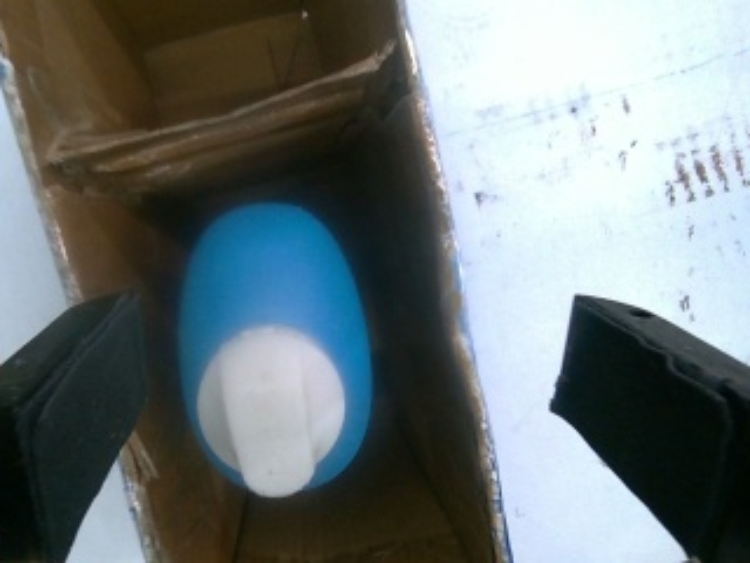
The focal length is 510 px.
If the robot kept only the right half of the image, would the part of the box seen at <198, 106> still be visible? no
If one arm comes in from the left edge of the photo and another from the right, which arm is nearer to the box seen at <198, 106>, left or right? left
